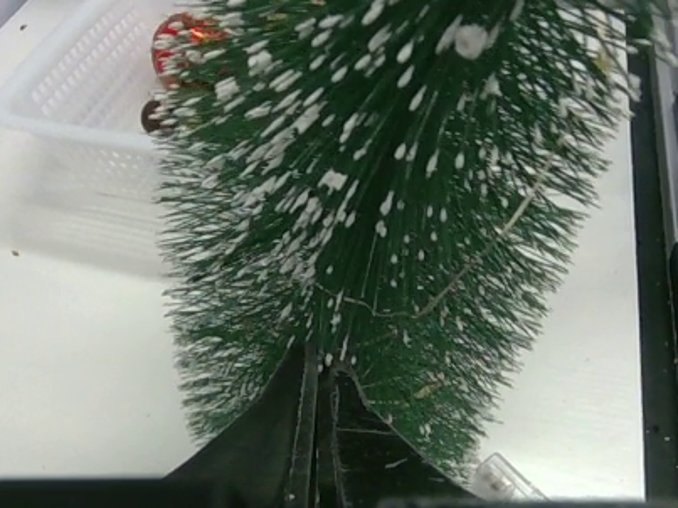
is point (219, 470) closer than 10 centimetres to the camera
Yes or no?
Yes

Please estimate how far point (448, 303) lies from point (386, 261). Measure in cm.
2.4 centimetres

Compute the depth difference, point (19, 27) minus point (448, 303). Measure in cm.
62.9 centimetres

Which is at less depth: point (158, 471) or point (386, 261)?
Point (386, 261)

